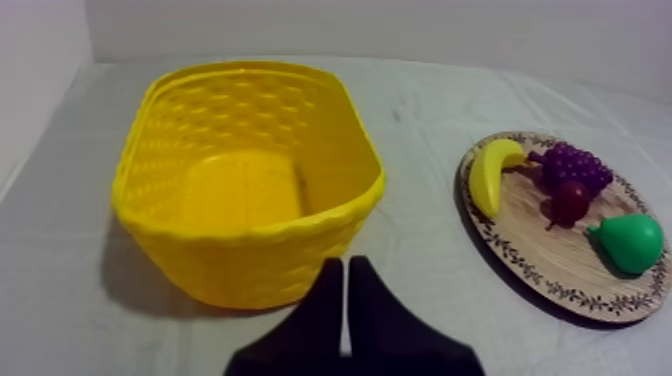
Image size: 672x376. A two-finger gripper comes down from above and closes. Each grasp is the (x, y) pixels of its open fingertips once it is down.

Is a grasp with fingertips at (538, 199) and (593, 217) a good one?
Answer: Yes

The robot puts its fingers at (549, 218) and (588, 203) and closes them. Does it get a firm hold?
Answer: Yes

